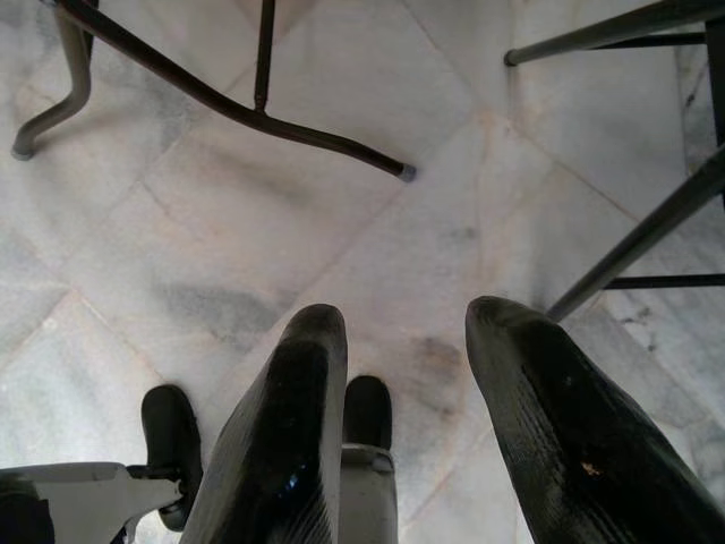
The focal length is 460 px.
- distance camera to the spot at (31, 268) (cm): 70
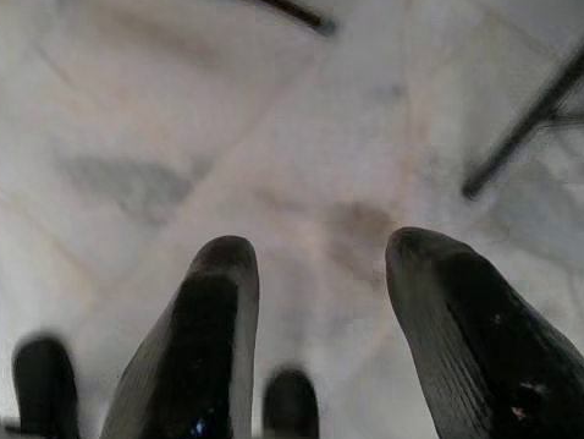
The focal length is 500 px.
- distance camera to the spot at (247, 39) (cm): 68
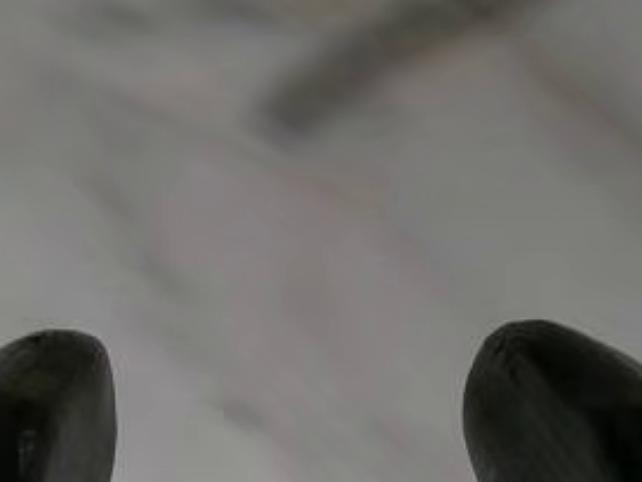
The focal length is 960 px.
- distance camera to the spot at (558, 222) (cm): 81
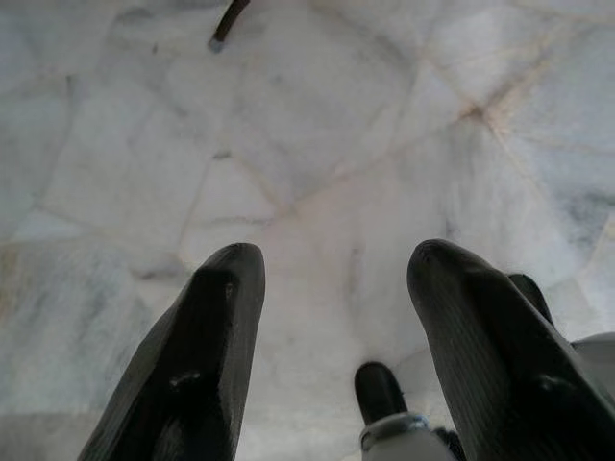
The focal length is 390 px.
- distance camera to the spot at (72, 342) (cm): 74
